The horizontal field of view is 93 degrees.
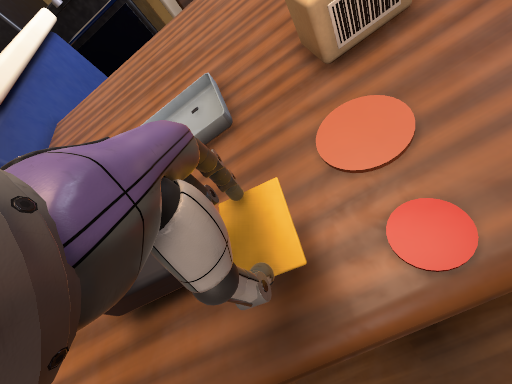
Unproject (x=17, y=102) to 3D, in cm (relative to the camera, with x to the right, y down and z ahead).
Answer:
(-84.2, -31.6, 86.3)

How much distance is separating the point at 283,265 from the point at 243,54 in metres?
0.45

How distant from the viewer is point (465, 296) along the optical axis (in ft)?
0.58

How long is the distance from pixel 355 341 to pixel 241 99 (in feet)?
1.21

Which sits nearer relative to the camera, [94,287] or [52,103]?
[94,287]

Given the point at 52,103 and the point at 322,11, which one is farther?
the point at 52,103

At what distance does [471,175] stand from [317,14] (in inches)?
9.47

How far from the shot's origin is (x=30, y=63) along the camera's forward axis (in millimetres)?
1033

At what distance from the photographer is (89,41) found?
2.17 meters

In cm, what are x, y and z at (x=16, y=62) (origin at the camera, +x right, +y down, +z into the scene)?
(-87.3, -47.2, 89.1)

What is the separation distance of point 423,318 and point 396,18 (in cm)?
35.9

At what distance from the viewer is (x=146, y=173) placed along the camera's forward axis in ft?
0.25

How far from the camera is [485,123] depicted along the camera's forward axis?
215 mm

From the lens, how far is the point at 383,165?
0.24m

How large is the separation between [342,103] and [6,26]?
2812 millimetres

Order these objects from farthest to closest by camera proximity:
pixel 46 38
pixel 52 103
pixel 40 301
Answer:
pixel 46 38
pixel 52 103
pixel 40 301

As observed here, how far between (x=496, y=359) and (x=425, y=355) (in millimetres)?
157

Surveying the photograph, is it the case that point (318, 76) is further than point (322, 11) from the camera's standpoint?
Yes

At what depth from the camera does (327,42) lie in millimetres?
319

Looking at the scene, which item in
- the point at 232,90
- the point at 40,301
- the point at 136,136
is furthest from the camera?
the point at 232,90

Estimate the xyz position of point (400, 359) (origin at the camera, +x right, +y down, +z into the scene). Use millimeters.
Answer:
(428, 496, 724)

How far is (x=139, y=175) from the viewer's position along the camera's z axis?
2.91 inches

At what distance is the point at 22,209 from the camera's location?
44 mm
